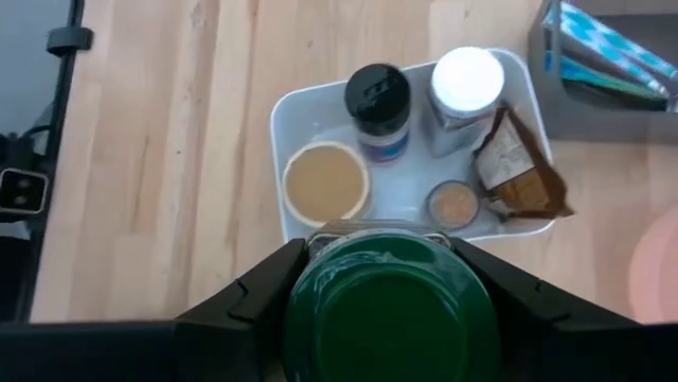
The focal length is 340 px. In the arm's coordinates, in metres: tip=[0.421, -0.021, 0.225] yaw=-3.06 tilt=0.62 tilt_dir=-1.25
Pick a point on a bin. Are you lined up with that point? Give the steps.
Bin: at (291, 111)
Going straight down, the gripper lands at: (373, 251)
Offset right in the image ≈ -0.077 m
Offset up in the image ≈ 0.127 m
Image right, in the arm's axes = (cos(yaw), sin(yaw)) = (cos(-3.06), sin(-3.06)) = (-0.997, -0.082)
Image up, in the arm's axes = (-sin(yaw), cos(yaw)) = (0.082, -0.997)
Move = offset right * image right + offset up * image up = -0.077 * (-0.997, -0.082) + 0.127 * (0.082, -0.997) = (0.087, -0.120) m
Target = tip + move = (0.421, -0.021) + (0.087, -0.120) = (0.508, -0.141) m
Distance to move = sqrt(0.087^2 + (-0.120)^2) = 0.148 m
Lined up (within 0.02 m)? 0.148 >= 0.02, so no
